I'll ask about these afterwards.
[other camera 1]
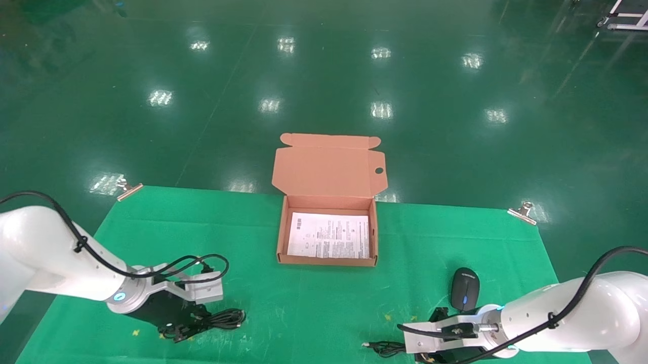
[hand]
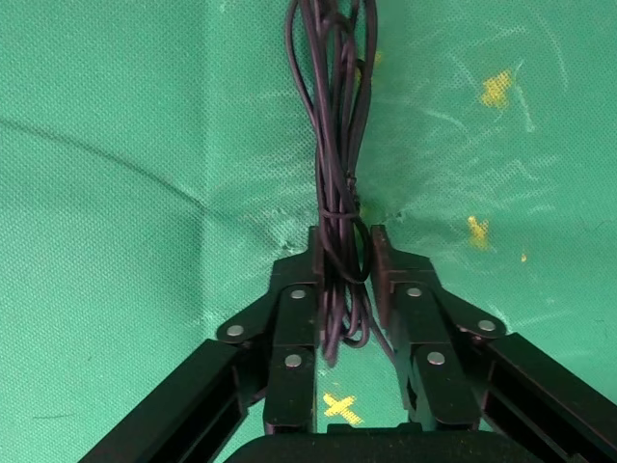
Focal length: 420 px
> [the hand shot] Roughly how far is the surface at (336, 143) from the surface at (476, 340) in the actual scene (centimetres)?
7.4 cm
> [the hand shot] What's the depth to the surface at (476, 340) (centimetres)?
9.4 cm
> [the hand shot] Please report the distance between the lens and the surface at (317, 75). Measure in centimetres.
13.3 cm
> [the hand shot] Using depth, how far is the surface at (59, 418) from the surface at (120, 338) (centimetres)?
4.4 cm
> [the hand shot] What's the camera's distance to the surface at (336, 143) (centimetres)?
13.7 cm
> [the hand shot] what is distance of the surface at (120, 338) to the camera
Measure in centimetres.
16.9 cm
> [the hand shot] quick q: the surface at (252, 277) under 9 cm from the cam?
no
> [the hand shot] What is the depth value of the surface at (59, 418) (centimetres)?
17.3 cm
